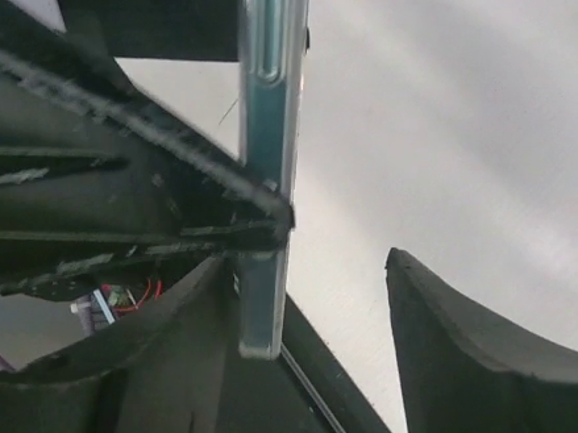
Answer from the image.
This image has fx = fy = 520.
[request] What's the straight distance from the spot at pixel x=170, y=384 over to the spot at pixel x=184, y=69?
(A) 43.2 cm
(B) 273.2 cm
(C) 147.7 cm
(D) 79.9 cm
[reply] (A) 43.2 cm
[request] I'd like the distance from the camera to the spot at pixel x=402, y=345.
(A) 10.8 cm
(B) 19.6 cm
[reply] (A) 10.8 cm
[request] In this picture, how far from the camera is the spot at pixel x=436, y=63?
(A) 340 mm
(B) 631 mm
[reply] (A) 340 mm
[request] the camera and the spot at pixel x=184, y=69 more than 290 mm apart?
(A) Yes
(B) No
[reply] (A) Yes
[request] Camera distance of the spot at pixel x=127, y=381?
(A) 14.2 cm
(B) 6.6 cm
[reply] (B) 6.6 cm
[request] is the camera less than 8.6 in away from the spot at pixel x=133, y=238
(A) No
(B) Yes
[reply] (B) Yes
